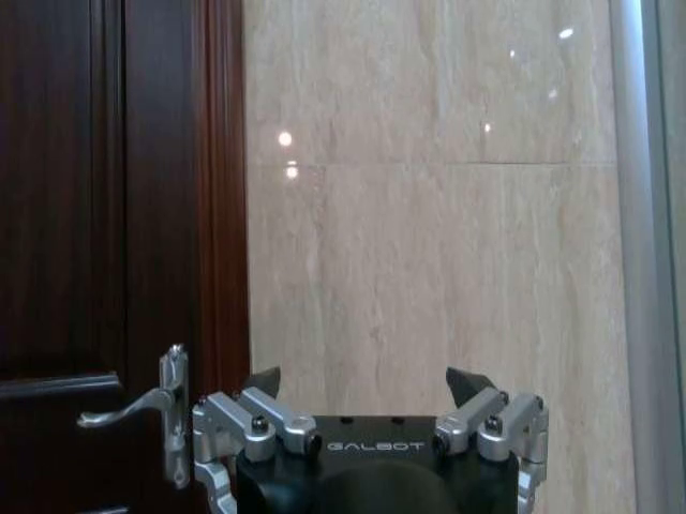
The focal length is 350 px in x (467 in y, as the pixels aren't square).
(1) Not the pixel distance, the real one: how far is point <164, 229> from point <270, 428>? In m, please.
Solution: around 0.430 meters
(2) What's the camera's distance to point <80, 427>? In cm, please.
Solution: around 46.3 centimeters
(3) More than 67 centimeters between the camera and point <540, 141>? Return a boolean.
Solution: false
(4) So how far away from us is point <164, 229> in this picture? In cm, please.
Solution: around 48.5 centimeters
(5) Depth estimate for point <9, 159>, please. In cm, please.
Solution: around 46.9 centimeters
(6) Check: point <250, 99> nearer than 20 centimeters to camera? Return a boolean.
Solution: false
